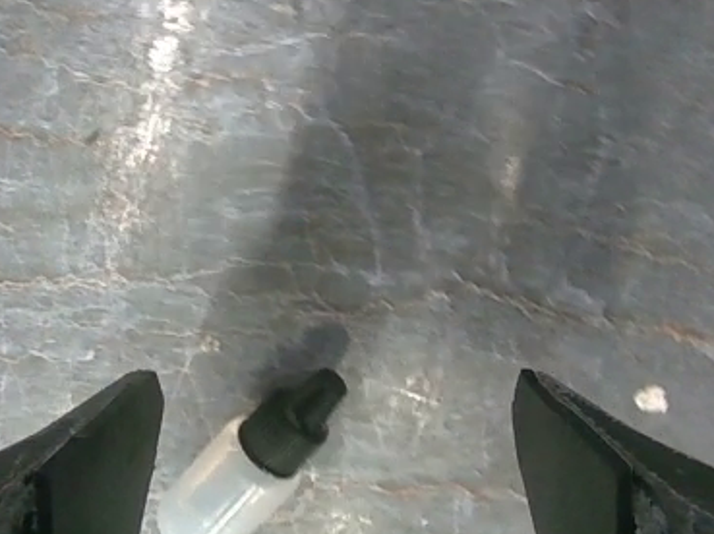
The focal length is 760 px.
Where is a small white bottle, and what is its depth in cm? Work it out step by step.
Location: (244, 474)
Edge pixels: (223, 430), (289, 496)
Size in pixels = sqrt((289 - 223)^2 + (496 - 430)^2) = 93 px
Actual size ≈ 2.1 cm
Depth = focal length * actual size / size in pixels = 760 * 2.1 / 93 = 17.2 cm
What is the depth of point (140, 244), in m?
0.162
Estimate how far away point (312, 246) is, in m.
0.159
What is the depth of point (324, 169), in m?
0.153
